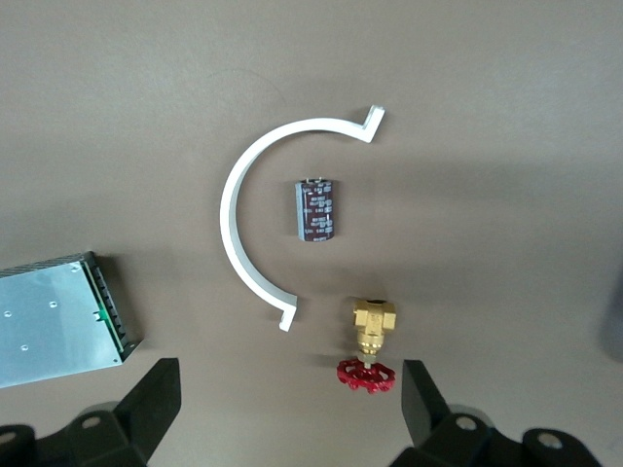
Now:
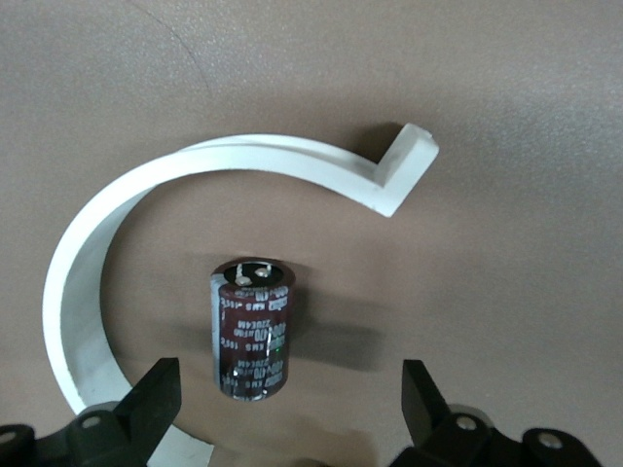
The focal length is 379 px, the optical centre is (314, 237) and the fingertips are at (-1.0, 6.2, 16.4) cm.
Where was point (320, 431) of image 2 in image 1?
[354, 276]
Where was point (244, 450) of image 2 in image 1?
[314, 296]
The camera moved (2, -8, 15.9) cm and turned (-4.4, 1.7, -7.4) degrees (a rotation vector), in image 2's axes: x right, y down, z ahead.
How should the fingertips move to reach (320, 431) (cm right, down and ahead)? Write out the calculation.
Same point in image 1: (354, 276)
Lens distortion: small
With the camera's turn undone = (354, 276) rotated by (4.4, -1.7, 7.4) degrees = (339, 251)
Parallax in y = 251 - 431 = -180 px
Pixels from centre = 251 - 237 = 14 px
Depth = (focal length * move down - pixels from centre * move ahead) / parallax = (379 * (-8) - 14 * 15.9) / (-180) = (-3032 - 222.6) / (-180) = -3254.6 / (-180) = 18.1 cm
Right of the camera = (x - centre x) * depth / focal length = (320 - 314) * 18.1 / 379 = 0.3 cm
Down from the camera = (y - centre y) * depth / focal length = (431 - 237) * 18.1 / 379 = 9.3 cm
From the fingertips = (right, down, depth) - fingertips = (0.3, 9.3, 18.1) - (-1.0, 6.2, 16.4) = (1.3, 3.1, 1.7) cm
Would the fingertips close on that exact spot? no
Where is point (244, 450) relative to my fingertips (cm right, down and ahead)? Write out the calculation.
Same point in image 1: (314, 296)
Lens distortion: small
With the camera's turn undone = (314, 296) rotated by (4.4, -1.7, 7.4) degrees = (297, 265)
Parallax in y = 265 - 450 = -185 px
Pixels from centre = 265 - 237 = 28 px
Depth = (focal length * move down - pixels from centre * move ahead) / parallax = (379 * (-8) - 28 * 15.9) / (-185) = (-3032 - 445.2) / (-185) = -3477.2 / (-185) = 18.8 cm
Right of the camera = (x - centre x) * depth / focal length = (244 - 314) * 18.8 / 379 = -3.5 cm
Down from the camera = (y - centre y) * depth / focal length = (450 - 237) * 18.8 / 379 = 10.6 cm
From the fingertips = (right, down, depth) - fingertips = (-3.5, 10.6, 18.8) - (-1.0, 6.2, 16.4) = (-2.5, 4.4, 2.4) cm
Would the fingertips close on that exact spot? no
